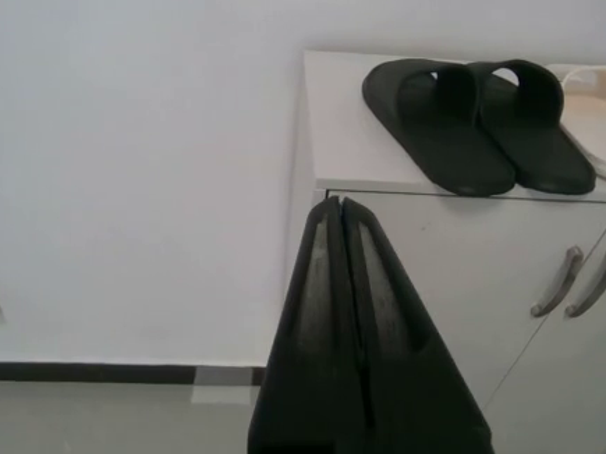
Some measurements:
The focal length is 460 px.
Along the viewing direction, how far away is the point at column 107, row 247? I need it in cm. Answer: I'd say 78.4 cm.
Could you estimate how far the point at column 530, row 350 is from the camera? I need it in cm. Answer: Roughly 54.0 cm.
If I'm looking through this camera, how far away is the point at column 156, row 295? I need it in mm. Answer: Close to 868 mm.
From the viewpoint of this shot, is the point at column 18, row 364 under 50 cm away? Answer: No
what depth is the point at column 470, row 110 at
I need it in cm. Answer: Roughly 42.7 cm.
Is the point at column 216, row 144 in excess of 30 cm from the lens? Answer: Yes
